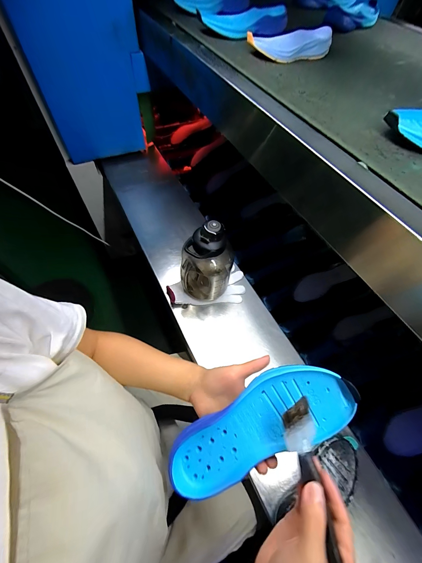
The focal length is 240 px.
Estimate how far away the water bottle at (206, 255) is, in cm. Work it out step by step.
Edges: (210, 220), (204, 300)
Physical size ≈ 19.9 cm
Size in the image = sqrt((210 - 204)^2 + (300 - 220)^2) = 80 px
Depth = focal length * physical size / size in the image = 240 * 19.9 / 80 = 59.7 cm
